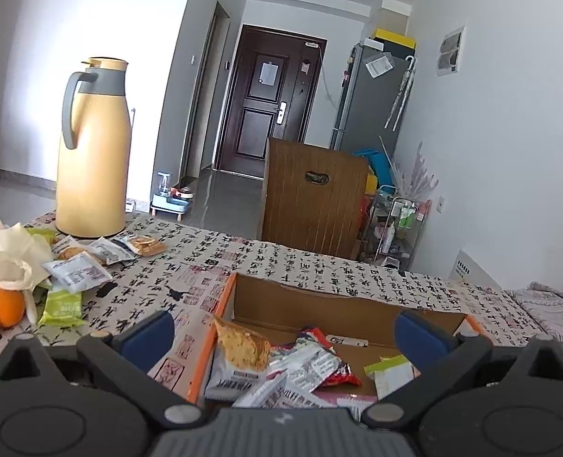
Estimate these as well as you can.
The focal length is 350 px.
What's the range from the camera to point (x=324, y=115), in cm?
459.7 centimeters
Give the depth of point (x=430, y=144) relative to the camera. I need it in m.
2.222 meters
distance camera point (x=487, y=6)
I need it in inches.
58.0 inches
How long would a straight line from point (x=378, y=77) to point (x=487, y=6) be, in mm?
1387 millimeters
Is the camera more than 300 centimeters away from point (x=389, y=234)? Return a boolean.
false
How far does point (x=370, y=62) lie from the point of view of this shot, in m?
2.772 meters
